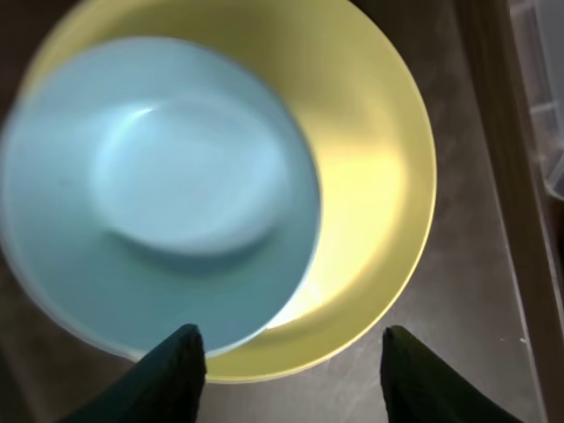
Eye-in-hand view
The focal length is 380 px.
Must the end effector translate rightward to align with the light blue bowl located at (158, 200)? No
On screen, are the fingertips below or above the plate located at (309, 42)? Below
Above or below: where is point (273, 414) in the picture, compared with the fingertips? Below
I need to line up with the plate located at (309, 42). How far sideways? 10 millimetres to the right
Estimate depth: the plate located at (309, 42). Approx. 169 millimetres
